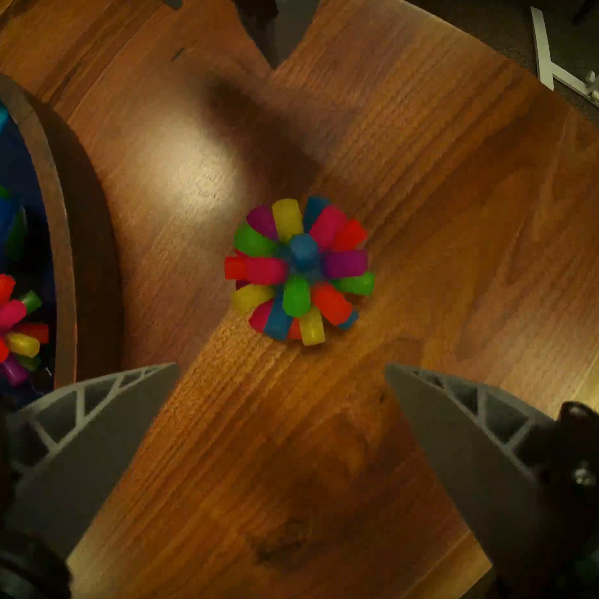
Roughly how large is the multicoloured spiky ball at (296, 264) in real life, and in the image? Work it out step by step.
True span ~ 6.9 cm
Edge pixels: (285, 199), (311, 344)
Span in pixels = sqrt((311 - 285)**2 + (344 - 199)**2) = 147 px
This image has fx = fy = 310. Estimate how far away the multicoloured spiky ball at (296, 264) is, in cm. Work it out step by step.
Distance = focal length * true span / span in pixels = 310 * 6.9 / 147 = 14.6 cm
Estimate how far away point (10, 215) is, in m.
0.17
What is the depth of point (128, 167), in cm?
20.9
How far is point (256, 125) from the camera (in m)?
0.20
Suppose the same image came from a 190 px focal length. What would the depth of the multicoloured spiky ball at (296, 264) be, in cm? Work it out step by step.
Distance = focal length * true span / span in pixels = 190 * 6.9 / 147 = 8.9 cm
